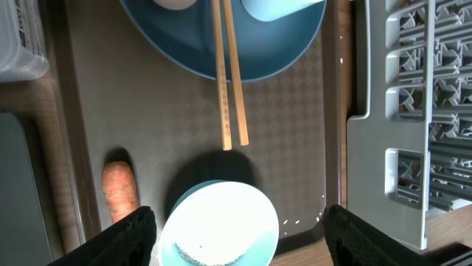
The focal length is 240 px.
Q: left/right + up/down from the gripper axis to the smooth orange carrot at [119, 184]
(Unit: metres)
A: Move the gripper 0.104 m to the left and 0.060 m down.
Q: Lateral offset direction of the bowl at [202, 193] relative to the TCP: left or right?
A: left
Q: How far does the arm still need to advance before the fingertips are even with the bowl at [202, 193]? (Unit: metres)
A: 0.107 m along the approach axis.
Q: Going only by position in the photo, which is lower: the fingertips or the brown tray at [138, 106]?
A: In the photo, the fingertips appear lower than the brown tray at [138, 106].
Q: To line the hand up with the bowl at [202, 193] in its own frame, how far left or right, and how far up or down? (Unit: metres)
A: To center the bowl at [202, 193] on the tool axis, the gripper moves 0.033 m to the left and 0.077 m down.
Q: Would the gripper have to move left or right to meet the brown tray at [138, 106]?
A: That's left.
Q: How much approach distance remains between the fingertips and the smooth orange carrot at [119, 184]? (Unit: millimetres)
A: Looks like 98 mm.
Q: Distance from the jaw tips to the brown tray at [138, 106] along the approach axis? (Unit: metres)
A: 0.150 m.
